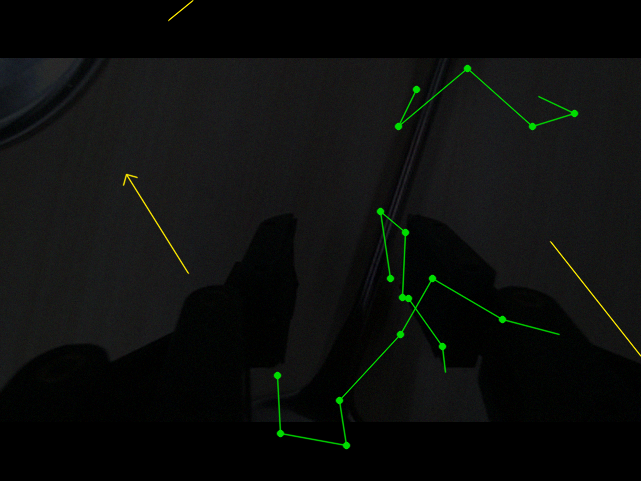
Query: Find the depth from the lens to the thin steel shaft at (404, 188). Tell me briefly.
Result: I'd estimate 13 cm.
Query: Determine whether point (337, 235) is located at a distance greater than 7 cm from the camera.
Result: yes
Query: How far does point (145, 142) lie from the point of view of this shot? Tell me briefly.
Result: Around 14 cm.
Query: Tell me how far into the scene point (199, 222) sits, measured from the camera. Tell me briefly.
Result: Maybe 13 cm.
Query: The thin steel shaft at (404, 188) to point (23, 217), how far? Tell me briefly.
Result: I'd say 15 cm.
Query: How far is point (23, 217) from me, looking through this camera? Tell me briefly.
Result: That's 14 cm.
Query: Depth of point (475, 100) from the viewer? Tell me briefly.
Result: It's 13 cm away.
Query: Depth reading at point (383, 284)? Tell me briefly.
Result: Its depth is about 13 cm.
